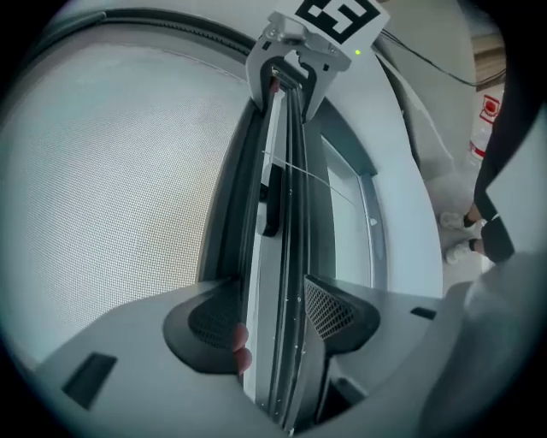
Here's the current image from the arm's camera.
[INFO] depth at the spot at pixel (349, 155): 0.585 m
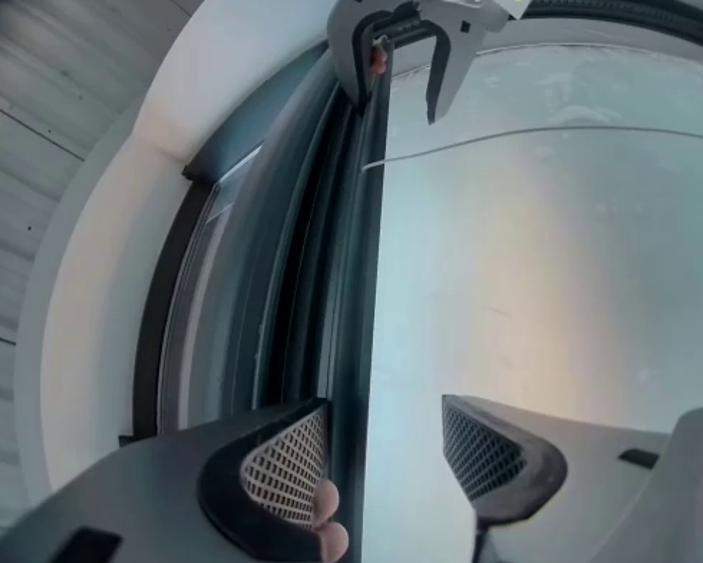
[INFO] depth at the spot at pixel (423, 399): 0.137 m
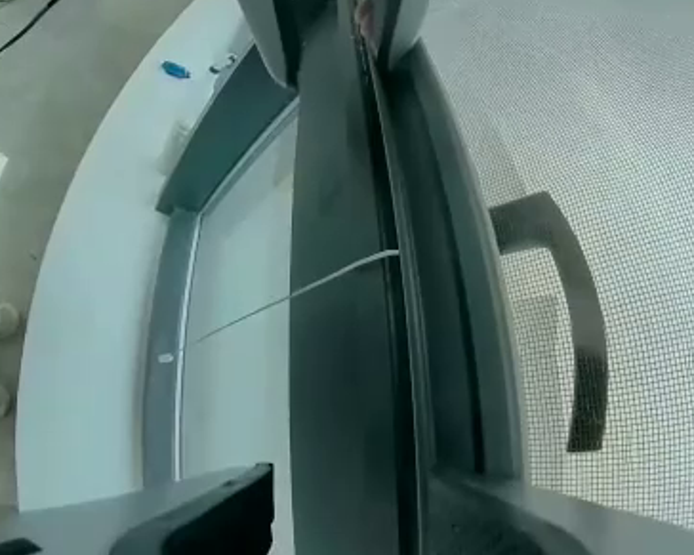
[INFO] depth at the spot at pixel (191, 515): 0.052 m
